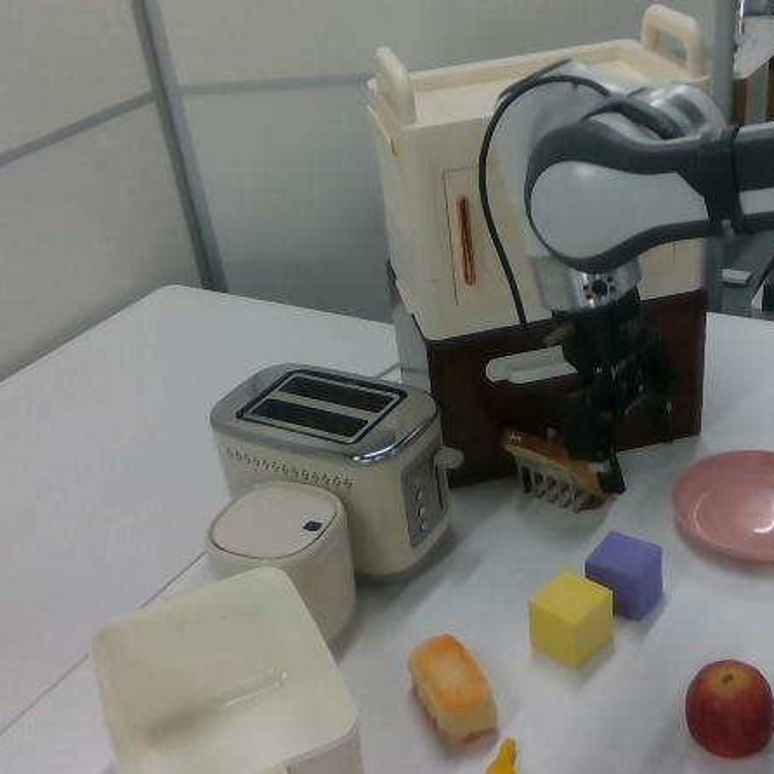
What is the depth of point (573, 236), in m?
0.710
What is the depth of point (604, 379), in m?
0.883
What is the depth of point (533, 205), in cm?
72.0
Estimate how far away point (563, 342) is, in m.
0.890
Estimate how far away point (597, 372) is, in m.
0.879
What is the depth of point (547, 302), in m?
0.868
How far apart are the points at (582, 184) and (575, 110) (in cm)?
12.8
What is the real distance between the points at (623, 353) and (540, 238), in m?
0.171
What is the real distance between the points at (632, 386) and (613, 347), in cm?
6.1
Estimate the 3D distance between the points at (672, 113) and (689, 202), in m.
0.110
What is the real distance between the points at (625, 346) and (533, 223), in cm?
17.9
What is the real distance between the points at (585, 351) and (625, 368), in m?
0.052
